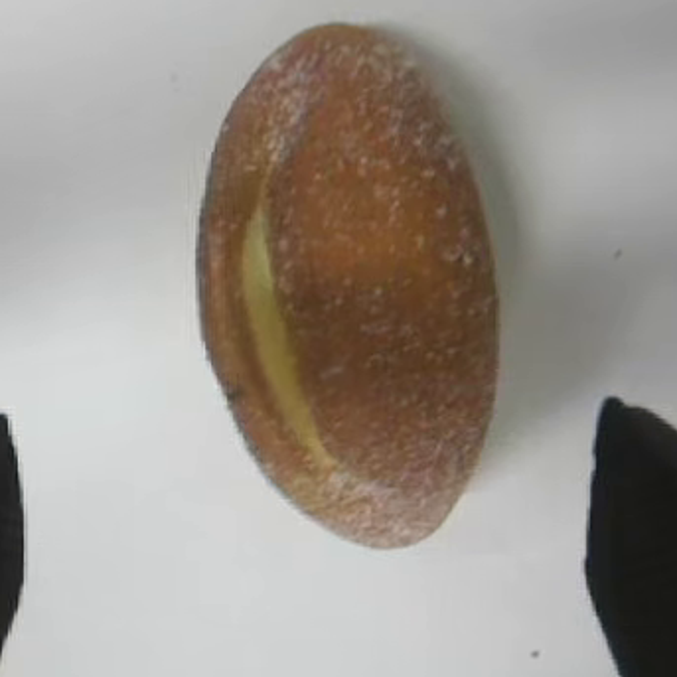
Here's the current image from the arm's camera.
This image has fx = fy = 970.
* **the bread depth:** 0.191 metres
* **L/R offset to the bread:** right 0.010 metres
